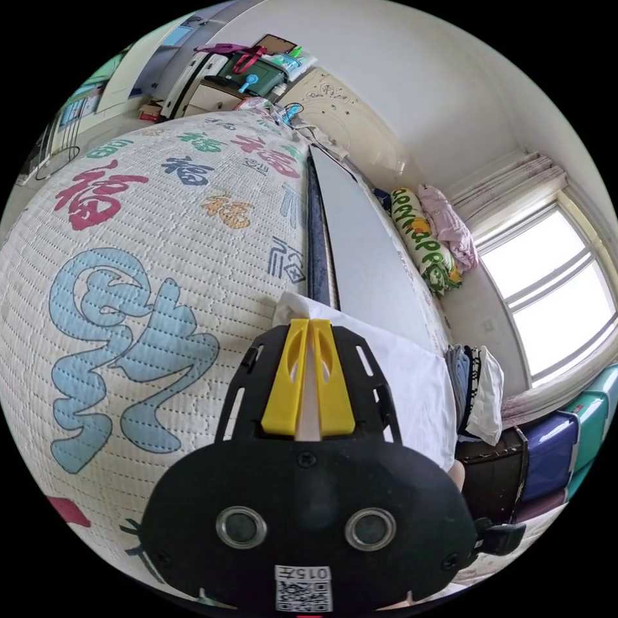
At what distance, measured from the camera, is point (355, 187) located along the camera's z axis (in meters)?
1.21

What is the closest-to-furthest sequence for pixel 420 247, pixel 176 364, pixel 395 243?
1. pixel 176 364
2. pixel 395 243
3. pixel 420 247

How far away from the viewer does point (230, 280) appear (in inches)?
9.49

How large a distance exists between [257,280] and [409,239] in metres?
2.04

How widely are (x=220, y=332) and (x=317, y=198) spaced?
552mm

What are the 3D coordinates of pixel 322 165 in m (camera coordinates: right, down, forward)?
(0.081, -0.863, 0.909)

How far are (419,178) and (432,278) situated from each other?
1.86m

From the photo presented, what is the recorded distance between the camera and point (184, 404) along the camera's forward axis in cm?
14.4

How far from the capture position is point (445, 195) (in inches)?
85.53

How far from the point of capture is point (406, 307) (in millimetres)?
630

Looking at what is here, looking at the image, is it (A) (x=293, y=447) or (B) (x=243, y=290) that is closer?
(A) (x=293, y=447)

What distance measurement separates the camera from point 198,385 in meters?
0.16

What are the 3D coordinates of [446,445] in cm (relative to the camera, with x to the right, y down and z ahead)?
(50.8, 49.4, 43.1)

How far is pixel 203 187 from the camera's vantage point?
0.27 metres

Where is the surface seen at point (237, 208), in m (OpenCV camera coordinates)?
(-0.134, -0.192, 0.303)

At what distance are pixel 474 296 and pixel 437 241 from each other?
0.89 metres

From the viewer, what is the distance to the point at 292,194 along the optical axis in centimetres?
47.8

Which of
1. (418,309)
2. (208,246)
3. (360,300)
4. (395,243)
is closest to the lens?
(208,246)

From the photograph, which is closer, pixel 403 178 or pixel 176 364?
pixel 176 364

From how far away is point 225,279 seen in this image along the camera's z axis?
237 mm

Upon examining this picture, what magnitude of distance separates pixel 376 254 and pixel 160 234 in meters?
0.68

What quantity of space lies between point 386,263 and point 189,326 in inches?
28.27

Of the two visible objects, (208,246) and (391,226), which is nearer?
(208,246)
